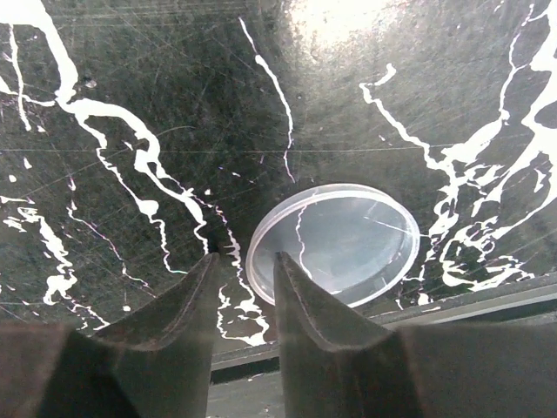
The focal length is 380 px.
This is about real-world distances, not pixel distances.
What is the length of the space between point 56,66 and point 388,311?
0.170 meters

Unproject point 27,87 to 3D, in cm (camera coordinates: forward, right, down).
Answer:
(9.7, -6.8, -3.3)

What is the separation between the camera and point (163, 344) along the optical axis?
0.060 meters

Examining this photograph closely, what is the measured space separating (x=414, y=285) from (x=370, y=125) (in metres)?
0.090

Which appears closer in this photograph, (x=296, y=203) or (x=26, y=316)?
(x=296, y=203)

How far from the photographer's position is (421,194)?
14.2 cm

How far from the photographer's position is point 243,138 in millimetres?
116

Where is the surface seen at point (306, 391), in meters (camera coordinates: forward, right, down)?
(0.066, 0.005, 0.032)

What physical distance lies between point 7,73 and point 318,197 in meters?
0.100

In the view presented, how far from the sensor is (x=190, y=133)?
0.370 ft

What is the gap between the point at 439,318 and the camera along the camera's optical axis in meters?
0.201

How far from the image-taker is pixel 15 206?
12.0cm

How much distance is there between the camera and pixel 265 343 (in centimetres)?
19.3

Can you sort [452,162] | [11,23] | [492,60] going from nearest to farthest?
[11,23] < [492,60] < [452,162]

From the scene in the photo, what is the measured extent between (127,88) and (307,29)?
5.1cm

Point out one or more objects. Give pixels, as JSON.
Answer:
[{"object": "clear round lid", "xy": [342, 239]}]

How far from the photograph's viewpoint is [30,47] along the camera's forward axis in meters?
0.091
